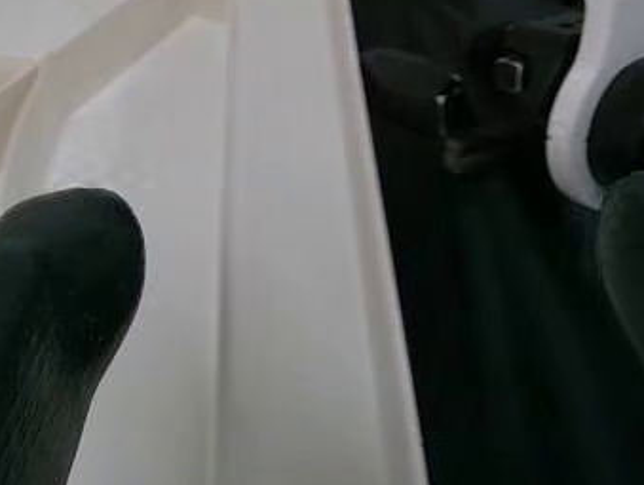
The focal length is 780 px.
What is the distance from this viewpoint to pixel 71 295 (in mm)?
79

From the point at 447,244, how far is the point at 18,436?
269 millimetres

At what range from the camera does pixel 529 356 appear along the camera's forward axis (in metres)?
0.297

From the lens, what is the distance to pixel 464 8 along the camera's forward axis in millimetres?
427

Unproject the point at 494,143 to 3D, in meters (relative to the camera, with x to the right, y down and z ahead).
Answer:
(0.069, -0.040, 0.313)

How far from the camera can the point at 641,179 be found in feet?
0.318

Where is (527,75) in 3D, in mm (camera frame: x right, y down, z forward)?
(77, -63, 289)

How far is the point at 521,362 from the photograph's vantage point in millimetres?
295

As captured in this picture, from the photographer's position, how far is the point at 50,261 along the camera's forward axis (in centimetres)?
7.6

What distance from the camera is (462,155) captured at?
324 mm

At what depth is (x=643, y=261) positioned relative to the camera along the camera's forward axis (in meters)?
0.095

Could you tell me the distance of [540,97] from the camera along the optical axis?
284 millimetres

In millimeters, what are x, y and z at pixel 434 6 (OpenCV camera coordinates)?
(63, -133, 427)

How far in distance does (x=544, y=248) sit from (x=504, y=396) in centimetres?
7.6
